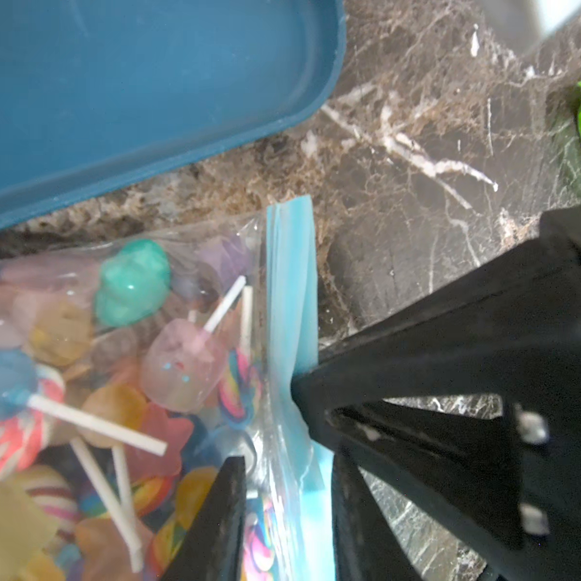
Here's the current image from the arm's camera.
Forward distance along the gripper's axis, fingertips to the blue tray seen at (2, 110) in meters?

0.030

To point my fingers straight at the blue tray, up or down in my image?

up

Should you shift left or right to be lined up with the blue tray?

left

